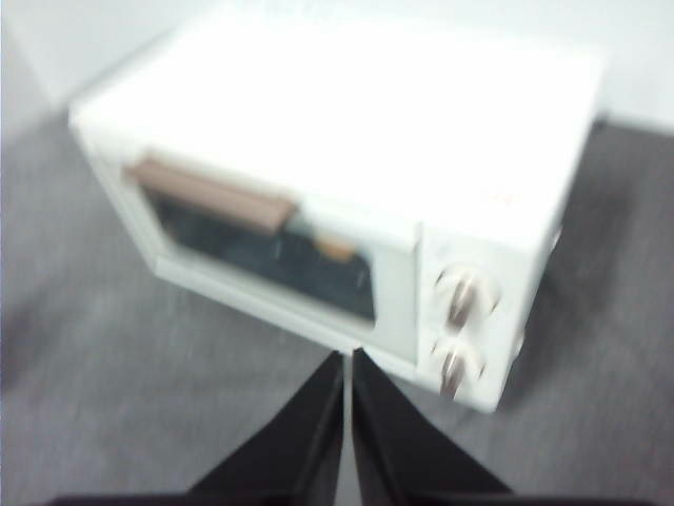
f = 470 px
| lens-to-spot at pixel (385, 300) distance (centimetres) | 33.8 |
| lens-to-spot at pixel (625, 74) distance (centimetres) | 58.6 |
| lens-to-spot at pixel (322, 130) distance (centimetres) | 32.7 |
